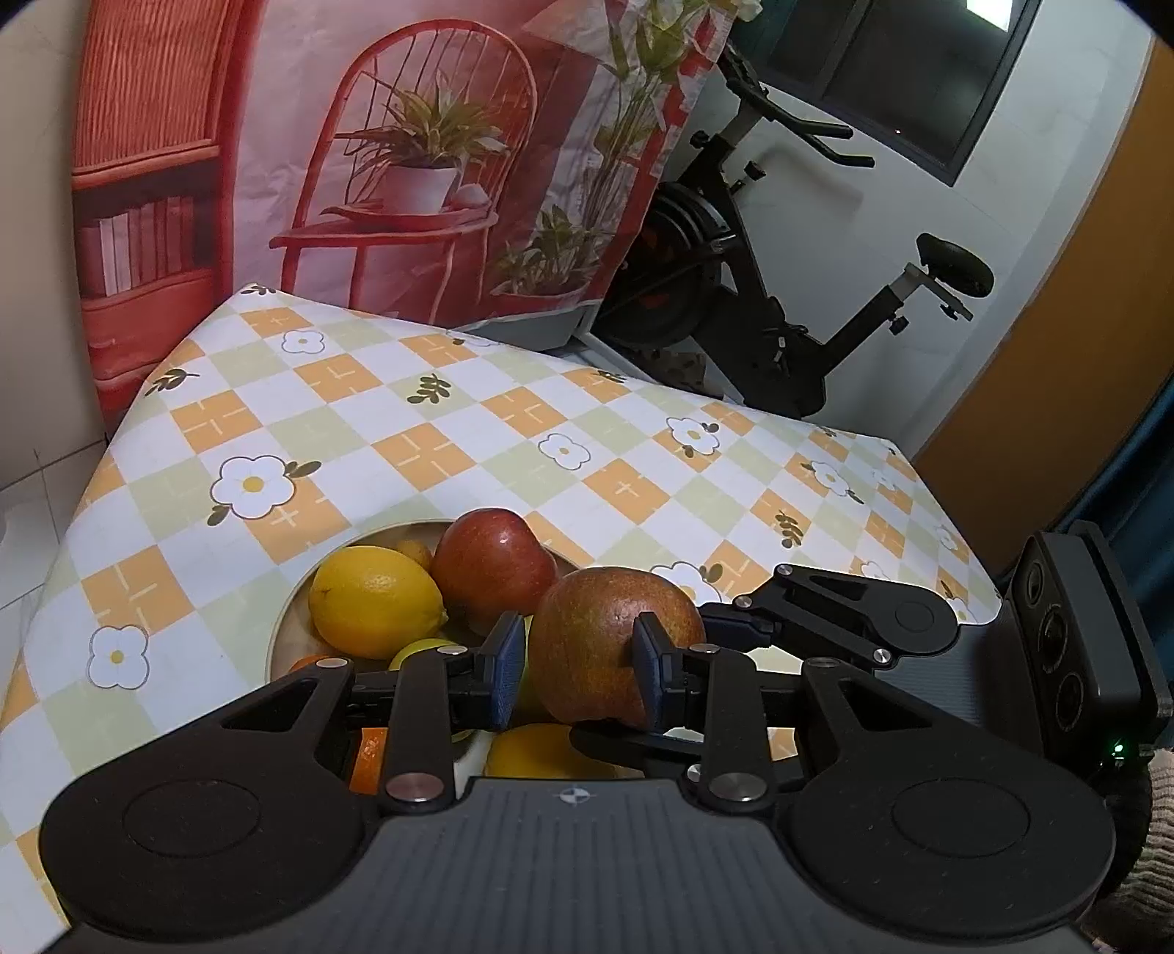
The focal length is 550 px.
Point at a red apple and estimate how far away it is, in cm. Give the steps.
Position in the image: (492, 573)
Edge pixels: (450, 613), (530, 528)
Apparent size = √((530 - 450)² + (613 - 528)²) = 117 px
Real size ≈ 5.8 cm
Depth = focal length × real size / apparent size = 550 × 5.8 / 117 = 27.3 cm
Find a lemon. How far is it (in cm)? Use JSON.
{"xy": [375, 602], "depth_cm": 22.2}
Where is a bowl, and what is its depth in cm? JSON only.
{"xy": [290, 617], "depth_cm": 22.7}
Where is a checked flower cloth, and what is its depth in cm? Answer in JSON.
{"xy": [441, 456], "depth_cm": 37.7}
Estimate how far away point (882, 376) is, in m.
1.406
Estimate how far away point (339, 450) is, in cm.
34.4
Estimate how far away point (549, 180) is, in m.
0.946
